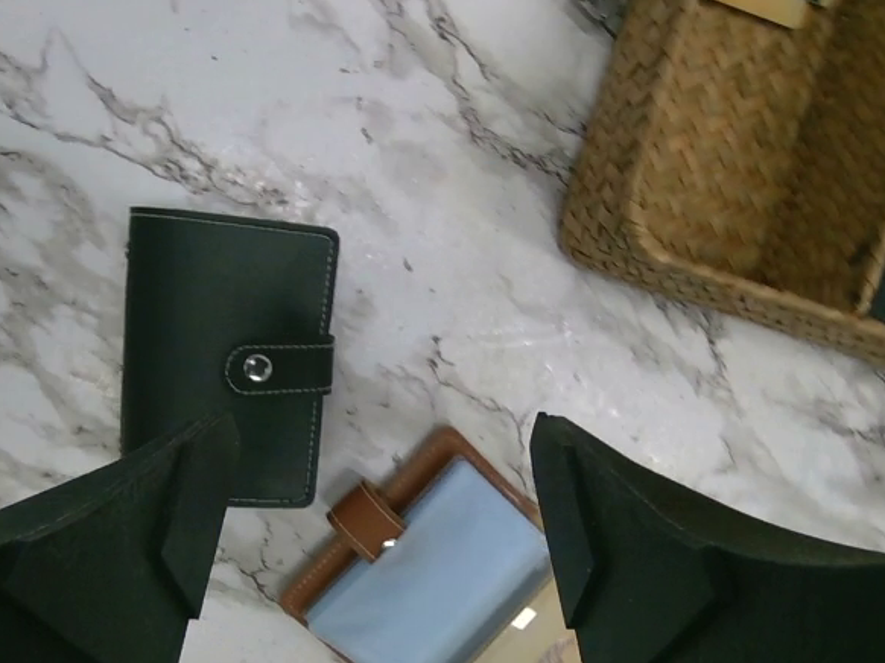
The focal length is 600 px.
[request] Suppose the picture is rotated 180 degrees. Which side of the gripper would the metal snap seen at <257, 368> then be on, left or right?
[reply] Right.
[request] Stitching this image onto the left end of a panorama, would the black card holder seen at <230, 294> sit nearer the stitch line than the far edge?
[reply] No.
